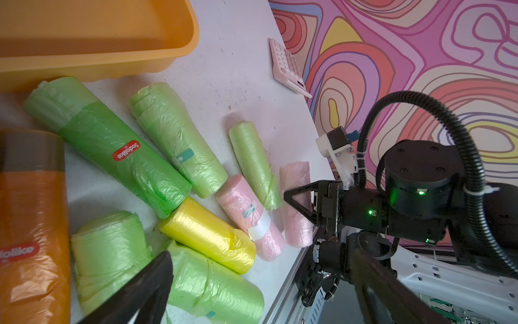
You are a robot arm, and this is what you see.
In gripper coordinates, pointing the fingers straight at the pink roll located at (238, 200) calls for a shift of 3.0 centimetres left and 7.4 centimetres down.
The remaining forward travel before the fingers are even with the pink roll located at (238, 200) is 13.8 centimetres.
